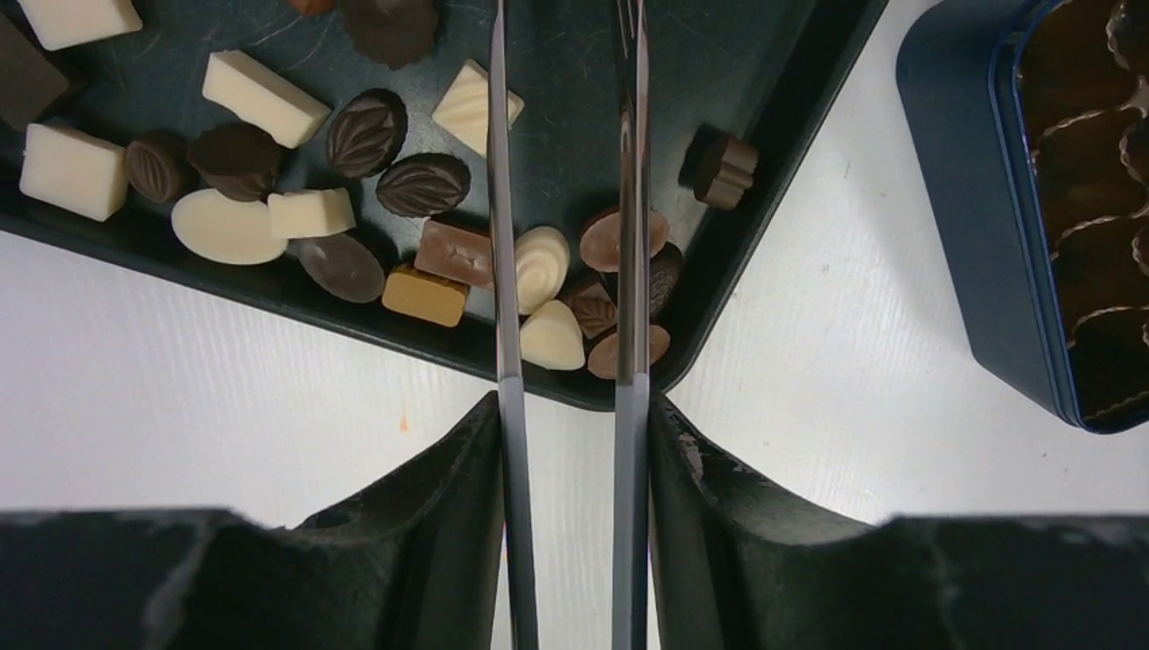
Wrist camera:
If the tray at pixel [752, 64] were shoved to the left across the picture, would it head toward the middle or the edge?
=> the middle
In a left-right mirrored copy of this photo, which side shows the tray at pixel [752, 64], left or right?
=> left
